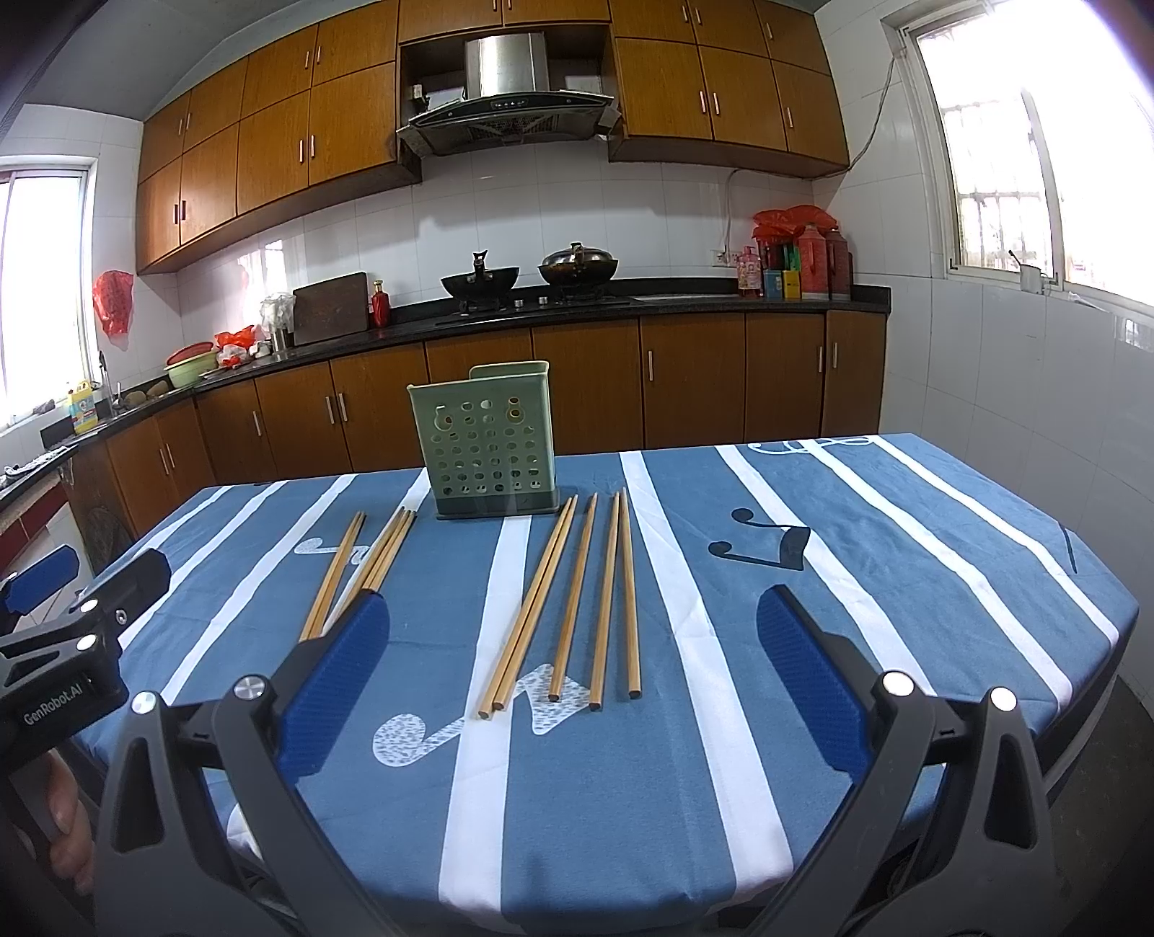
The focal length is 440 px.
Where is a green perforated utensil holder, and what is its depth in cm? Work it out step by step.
Position in the image: (487, 427)
Edge pixels: (421, 446), (551, 435)
Size in pixels = √((551 - 421)² + (446 - 435)²) = 130 px
Actual size ≈ 13.1 cm
Depth = focal length · actual size / size in pixels = 440 · 13.1 / 130 = 44.3 cm
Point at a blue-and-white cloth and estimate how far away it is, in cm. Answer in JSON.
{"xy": [667, 805], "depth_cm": 16.7}
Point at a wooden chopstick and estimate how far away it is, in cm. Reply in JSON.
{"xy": [591, 512], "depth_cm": 44.1}
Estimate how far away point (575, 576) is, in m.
0.345
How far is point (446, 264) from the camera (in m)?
1.873
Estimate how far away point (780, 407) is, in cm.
167.8
